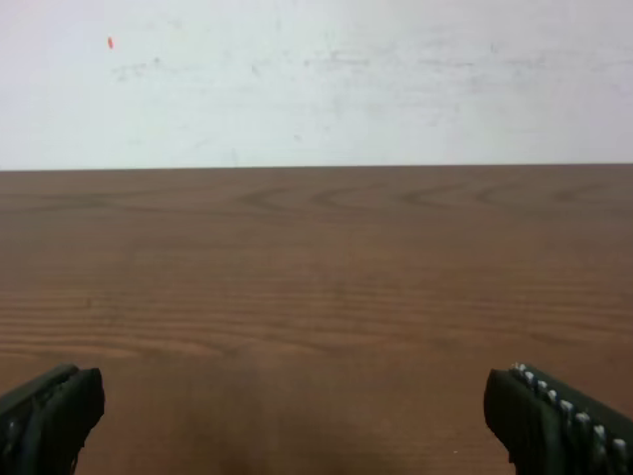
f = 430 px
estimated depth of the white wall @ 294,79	55.3 cm
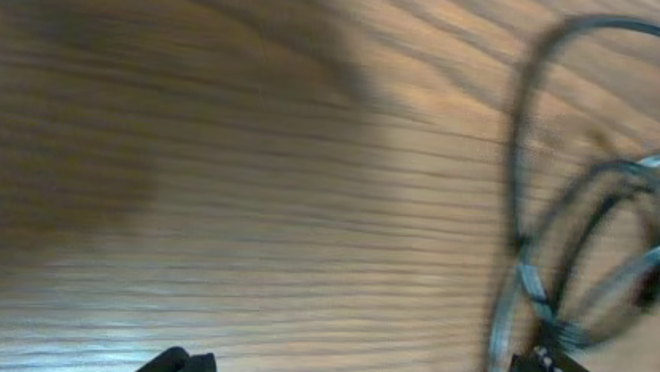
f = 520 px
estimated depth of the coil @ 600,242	22.8 cm
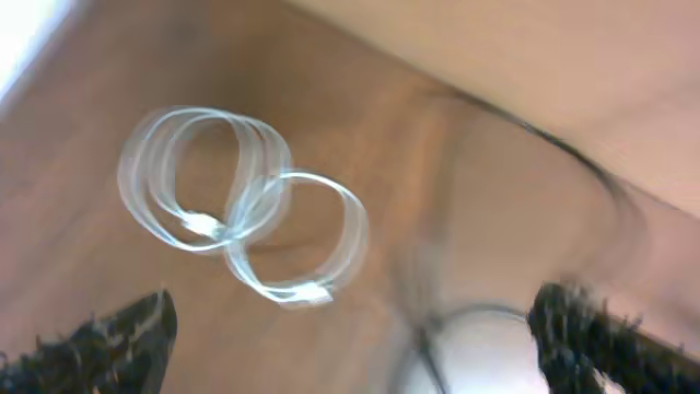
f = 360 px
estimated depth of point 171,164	27.8 cm
